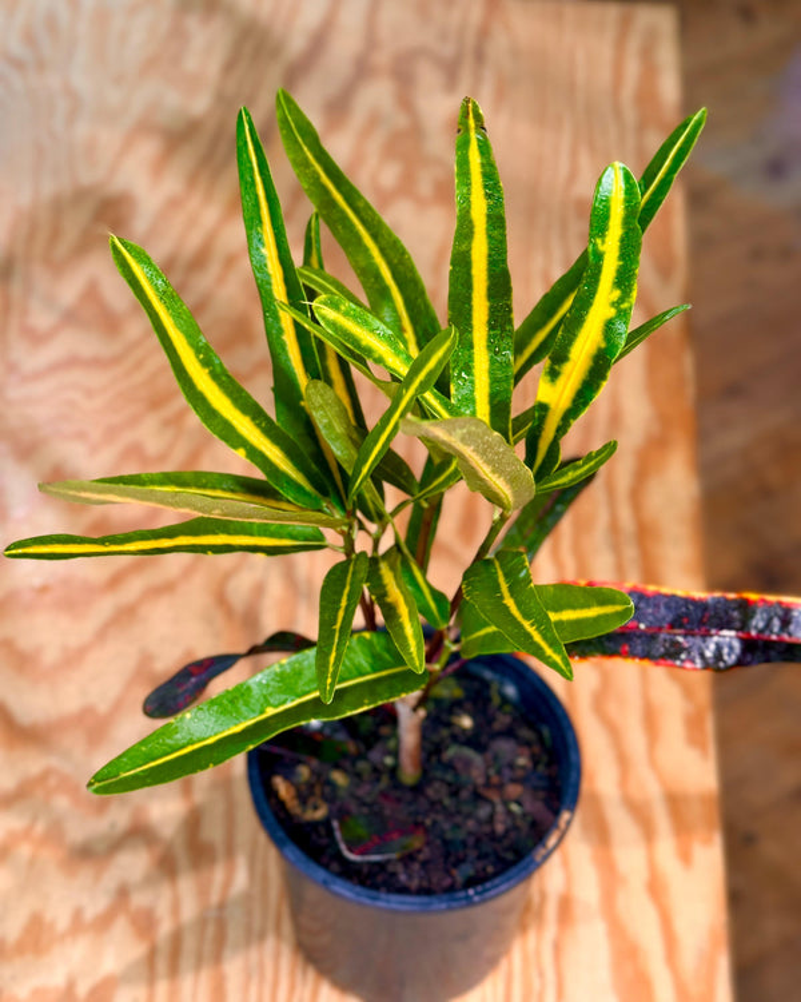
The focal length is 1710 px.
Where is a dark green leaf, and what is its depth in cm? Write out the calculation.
Pixel: (481, 279)
Endpoints: (473, 100), (494, 429)
Span in the image = sqrt((494 - 473)^2 + (429 - 100)^2) = 330 px
Actual span ≈ 11.2 cm
Distance = focal length * actual span / span in the image = 1710 * 11.2 / 330 = 58.0 cm
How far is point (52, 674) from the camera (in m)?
0.905
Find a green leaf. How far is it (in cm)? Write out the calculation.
Pixel: (274, 282)
Endpoints: (242, 108), (309, 448)
Span in the image = sqrt((309 - 242)^2 + (448 - 108)^2) = 347 px
Actual span ≈ 12.6 cm
Distance = focal length * actual span / span in the image = 1710 * 12.6 / 347 = 62.1 cm
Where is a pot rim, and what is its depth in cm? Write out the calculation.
Pixel: (469, 893)
Endpoints: (309, 877), (578, 756)
Span in the image = sqrt((578 - 309)^2 + (877 - 756)^2) = 295 px
Actual span ≈ 12.1 cm
Distance = focal length * actual span / span in the image = 1710 * 12.1 / 295 = 70.1 cm
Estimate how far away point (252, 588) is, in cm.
95.5
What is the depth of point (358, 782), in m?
0.763
